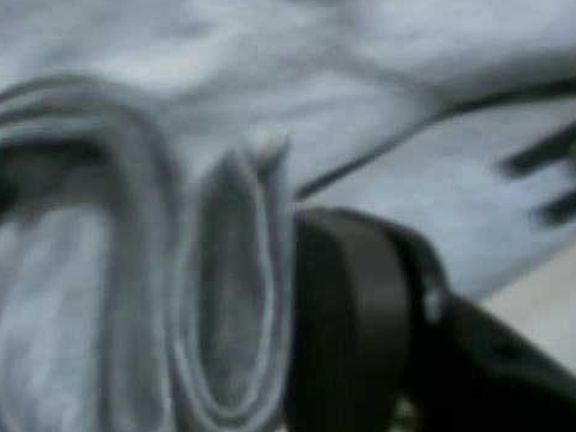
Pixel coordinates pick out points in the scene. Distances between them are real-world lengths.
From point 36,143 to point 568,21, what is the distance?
0.357 feet

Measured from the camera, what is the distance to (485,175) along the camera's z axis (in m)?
0.149

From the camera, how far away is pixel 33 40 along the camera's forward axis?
0.393ft

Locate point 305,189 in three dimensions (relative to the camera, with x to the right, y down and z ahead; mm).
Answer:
(2, -5, 133)

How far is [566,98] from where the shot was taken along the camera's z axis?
0.162 m

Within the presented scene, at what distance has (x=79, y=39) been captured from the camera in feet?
0.403

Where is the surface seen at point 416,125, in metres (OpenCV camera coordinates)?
(0.024, -0.018, 0.145)

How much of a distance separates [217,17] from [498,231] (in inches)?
2.73

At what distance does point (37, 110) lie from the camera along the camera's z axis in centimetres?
10.9

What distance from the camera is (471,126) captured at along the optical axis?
153 millimetres

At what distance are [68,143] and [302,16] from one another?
0.053 m

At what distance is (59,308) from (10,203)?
0.021 metres

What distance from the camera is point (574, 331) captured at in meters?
0.174

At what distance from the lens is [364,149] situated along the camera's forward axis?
0.139m

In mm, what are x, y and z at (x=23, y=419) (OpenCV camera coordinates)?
(-43, 34, 102)

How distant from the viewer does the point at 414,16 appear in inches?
5.57
